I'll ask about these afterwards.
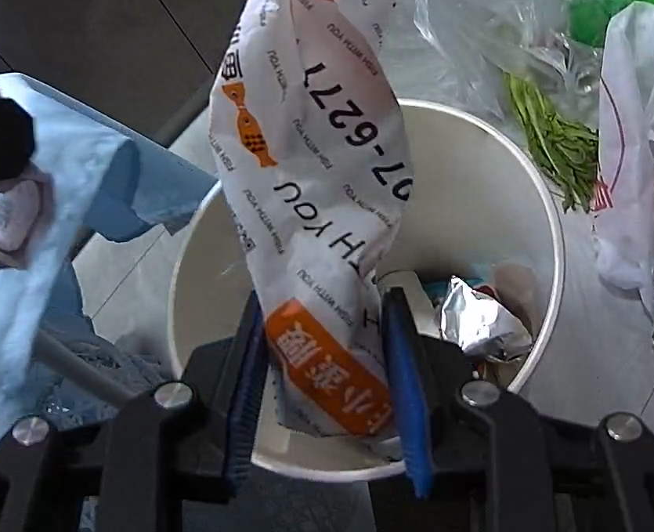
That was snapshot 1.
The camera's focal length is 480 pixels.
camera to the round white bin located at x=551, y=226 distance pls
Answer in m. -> 0.180 m
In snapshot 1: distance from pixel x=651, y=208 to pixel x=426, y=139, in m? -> 0.458 m
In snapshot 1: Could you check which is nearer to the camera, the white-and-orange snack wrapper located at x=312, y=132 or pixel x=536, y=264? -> The white-and-orange snack wrapper located at x=312, y=132
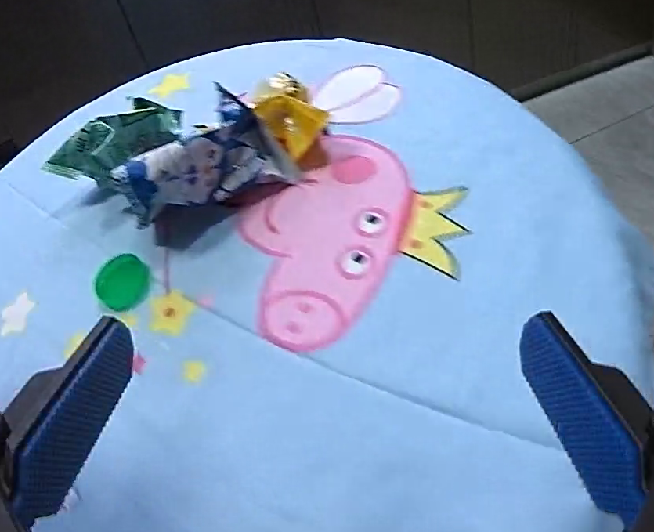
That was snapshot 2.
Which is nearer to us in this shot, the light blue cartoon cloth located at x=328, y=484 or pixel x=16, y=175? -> The light blue cartoon cloth located at x=328, y=484
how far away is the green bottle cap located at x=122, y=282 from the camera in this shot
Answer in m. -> 0.284 m
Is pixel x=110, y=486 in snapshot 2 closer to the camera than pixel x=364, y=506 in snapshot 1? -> Yes
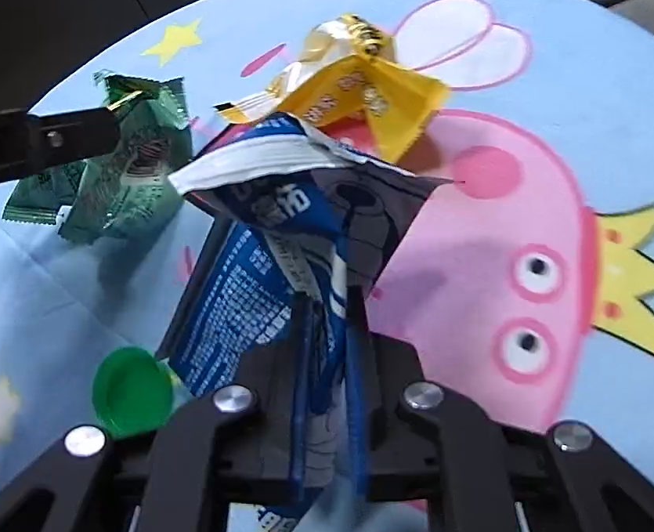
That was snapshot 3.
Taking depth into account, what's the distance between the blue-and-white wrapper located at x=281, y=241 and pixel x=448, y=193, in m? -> 0.092 m
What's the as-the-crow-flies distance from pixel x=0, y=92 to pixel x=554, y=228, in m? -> 0.854 m
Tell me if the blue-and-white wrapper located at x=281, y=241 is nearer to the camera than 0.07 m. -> No
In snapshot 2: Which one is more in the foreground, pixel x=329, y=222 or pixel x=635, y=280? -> Pixel x=635, y=280
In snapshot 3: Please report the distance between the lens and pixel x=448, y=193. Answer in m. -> 0.182 m
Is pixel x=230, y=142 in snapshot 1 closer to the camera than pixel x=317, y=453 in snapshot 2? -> Yes
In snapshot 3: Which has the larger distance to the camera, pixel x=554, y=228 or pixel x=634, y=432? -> Pixel x=554, y=228
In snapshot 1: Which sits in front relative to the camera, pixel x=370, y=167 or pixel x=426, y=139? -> Pixel x=370, y=167
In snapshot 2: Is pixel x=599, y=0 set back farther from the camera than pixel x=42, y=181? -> Yes
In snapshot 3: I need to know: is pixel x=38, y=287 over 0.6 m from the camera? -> No
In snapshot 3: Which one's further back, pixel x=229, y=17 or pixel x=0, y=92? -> Pixel x=0, y=92
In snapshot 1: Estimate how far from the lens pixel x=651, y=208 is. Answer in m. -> 0.525 m
